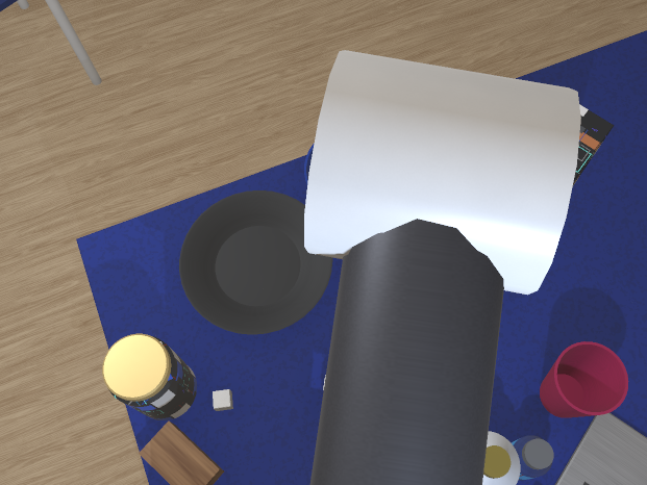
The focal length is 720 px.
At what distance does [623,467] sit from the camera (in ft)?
2.672

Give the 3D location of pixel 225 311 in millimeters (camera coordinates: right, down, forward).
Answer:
(-120, 85, 893)

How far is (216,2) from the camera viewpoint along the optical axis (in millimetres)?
2250

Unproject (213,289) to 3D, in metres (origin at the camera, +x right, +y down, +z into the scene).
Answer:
(-0.138, 0.059, 0.908)

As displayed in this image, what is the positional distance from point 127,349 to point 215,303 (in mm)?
170

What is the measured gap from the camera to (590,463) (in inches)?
32.18

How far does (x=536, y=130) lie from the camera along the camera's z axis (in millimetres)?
299

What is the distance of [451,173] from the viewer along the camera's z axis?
298mm

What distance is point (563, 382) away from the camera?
33.81 inches

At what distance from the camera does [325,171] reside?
0.304 m

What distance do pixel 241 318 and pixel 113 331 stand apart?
6.31 inches

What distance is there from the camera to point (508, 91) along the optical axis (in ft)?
1.025

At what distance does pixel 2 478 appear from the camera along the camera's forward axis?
1756 millimetres

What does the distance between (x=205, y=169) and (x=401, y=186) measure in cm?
178.7

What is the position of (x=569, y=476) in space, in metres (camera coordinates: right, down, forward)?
(0.278, 0.264, 0.813)
